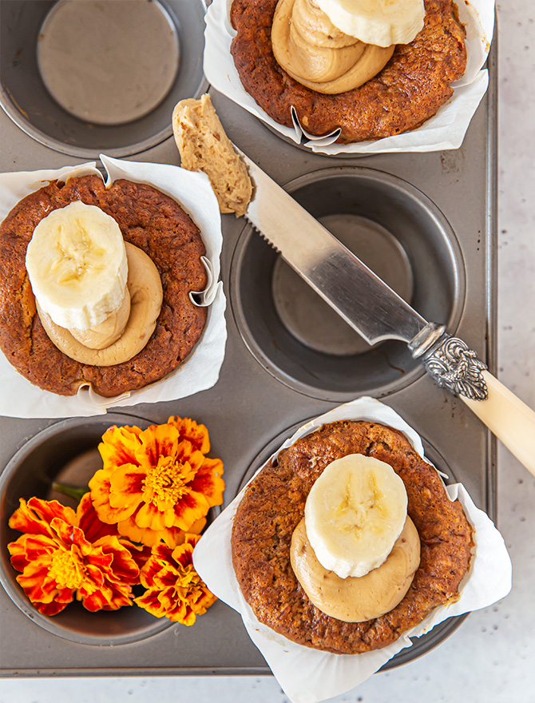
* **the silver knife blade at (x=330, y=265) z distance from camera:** 22.3 centimeters
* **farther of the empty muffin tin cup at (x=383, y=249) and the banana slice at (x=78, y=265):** the empty muffin tin cup
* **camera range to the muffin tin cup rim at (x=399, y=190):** 22.6 centimeters
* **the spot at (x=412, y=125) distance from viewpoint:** 20.9 centimeters
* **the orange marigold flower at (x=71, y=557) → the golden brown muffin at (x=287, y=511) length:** 6.3 centimeters
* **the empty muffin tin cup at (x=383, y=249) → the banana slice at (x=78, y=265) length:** 11.2 centimeters
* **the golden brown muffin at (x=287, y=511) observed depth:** 20.2 centimeters
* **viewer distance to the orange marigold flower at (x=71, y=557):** 20.8 centimeters
